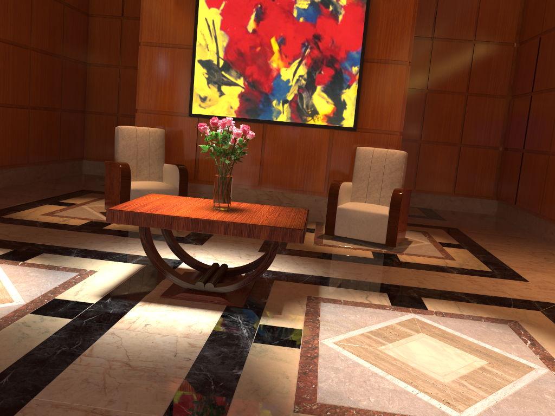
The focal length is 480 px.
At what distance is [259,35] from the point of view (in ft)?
18.2

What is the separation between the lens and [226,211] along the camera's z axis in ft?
10.0

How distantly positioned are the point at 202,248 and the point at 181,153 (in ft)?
6.65

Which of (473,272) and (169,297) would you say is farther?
(473,272)

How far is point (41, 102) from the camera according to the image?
693 cm

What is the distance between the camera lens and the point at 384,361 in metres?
2.36

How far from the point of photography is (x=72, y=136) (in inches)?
310

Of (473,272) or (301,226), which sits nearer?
(301,226)

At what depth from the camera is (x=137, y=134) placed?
529 centimetres

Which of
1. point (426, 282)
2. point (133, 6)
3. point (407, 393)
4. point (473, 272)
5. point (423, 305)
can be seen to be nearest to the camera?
point (407, 393)

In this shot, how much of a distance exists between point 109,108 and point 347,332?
265 inches

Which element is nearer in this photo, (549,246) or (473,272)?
(473,272)

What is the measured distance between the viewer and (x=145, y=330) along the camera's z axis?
2.47 metres

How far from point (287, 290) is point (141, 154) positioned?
279 cm

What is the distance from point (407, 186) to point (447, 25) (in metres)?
2.58

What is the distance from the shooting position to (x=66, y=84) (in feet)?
24.7

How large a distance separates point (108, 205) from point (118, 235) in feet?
2.96

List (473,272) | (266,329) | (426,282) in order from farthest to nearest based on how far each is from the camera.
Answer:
(473,272)
(426,282)
(266,329)

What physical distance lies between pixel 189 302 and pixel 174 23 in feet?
12.9

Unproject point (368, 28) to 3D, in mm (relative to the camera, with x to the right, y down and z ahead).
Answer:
(1036, -1826, 5483)

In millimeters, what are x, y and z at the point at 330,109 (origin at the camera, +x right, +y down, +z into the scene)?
(613, -918, 5572)

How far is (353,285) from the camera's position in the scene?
138 inches

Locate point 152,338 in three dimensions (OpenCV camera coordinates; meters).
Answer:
(-0.62, 0.74, 2.38)
